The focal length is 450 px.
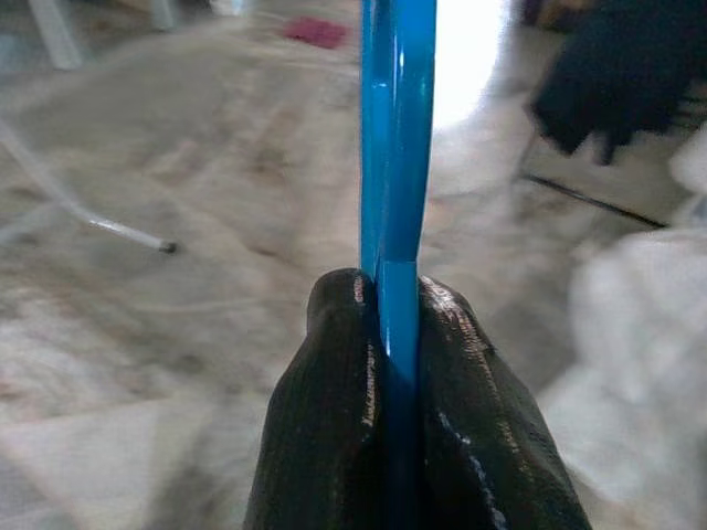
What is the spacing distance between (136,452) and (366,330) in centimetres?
87.7

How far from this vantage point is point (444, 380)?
0.064 meters

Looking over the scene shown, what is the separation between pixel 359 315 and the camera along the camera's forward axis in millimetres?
73

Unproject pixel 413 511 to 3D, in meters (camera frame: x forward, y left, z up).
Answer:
(0.064, -0.008, -0.035)

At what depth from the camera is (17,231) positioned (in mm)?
1020

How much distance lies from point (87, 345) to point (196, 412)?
0.859 feet

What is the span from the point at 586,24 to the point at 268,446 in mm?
1062

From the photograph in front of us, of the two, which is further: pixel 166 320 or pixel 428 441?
pixel 166 320

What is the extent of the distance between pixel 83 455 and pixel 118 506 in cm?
11.2

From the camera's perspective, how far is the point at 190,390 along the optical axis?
0.846m

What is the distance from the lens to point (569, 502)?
0.179 feet

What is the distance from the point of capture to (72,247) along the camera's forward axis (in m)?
1.011

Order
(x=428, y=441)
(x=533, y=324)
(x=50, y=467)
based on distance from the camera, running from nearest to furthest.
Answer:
(x=428, y=441) → (x=50, y=467) → (x=533, y=324)

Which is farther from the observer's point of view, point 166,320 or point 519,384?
point 166,320

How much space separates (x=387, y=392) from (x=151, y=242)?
41.13 inches

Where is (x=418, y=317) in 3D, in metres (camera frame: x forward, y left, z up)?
(0.073, -0.010, -0.009)

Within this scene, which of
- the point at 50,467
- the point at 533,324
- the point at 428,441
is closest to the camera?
the point at 428,441

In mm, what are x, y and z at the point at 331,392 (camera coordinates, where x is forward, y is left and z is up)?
(60, 4, -17)

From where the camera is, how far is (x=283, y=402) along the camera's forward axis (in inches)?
2.49

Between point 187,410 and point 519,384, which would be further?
point 187,410

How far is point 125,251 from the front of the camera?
1.018 meters

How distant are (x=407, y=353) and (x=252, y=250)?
1.021 metres

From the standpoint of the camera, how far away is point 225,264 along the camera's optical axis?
3.353 ft
